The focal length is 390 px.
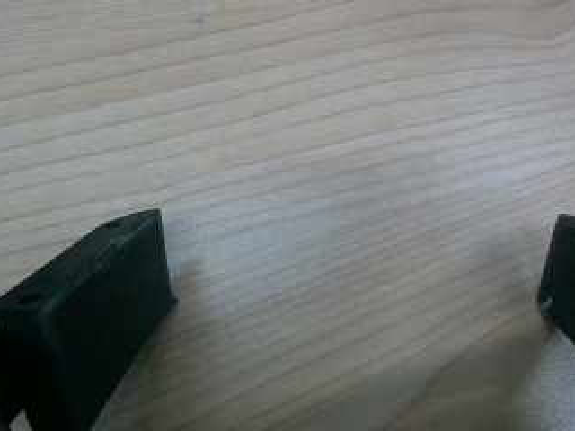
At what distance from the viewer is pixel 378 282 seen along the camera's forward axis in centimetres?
9.9

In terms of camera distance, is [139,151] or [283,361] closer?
[283,361]

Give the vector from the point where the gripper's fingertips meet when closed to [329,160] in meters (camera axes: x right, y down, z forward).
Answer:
(-0.006, -0.024, 0.003)

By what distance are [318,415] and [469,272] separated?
0.052 metres

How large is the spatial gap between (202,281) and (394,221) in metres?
0.054

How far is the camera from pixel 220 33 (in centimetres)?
13.9

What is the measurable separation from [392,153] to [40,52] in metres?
0.124

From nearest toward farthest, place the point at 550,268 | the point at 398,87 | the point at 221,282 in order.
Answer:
the point at 550,268
the point at 221,282
the point at 398,87

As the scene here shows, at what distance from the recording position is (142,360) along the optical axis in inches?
3.77

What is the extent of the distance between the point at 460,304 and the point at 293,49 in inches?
3.86

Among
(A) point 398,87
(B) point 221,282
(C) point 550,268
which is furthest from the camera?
(A) point 398,87

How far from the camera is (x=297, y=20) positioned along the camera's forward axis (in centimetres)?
14.0

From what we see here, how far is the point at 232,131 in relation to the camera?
0.400 feet

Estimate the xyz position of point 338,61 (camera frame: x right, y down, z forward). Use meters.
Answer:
(0.017, -0.052, 0.131)

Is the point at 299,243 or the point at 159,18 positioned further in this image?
the point at 159,18

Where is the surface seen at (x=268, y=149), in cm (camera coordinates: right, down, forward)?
(-0.5, -2.0, 11.8)

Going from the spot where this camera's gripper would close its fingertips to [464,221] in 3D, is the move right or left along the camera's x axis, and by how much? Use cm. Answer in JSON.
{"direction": "right", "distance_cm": 3.0}

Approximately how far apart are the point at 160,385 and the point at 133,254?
3.7cm

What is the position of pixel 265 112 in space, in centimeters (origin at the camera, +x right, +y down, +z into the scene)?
(-0.7, -3.3, 12.4)

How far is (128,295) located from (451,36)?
0.131 m

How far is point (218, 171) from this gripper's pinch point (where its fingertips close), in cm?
4.4

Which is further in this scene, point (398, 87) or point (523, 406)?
point (398, 87)

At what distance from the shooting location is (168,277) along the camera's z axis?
88 mm

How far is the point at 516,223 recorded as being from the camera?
0.103m

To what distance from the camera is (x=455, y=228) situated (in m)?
0.104

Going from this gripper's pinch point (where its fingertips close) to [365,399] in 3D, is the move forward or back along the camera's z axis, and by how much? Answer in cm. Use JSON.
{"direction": "back", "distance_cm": 2.4}

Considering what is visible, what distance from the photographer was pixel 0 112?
130mm
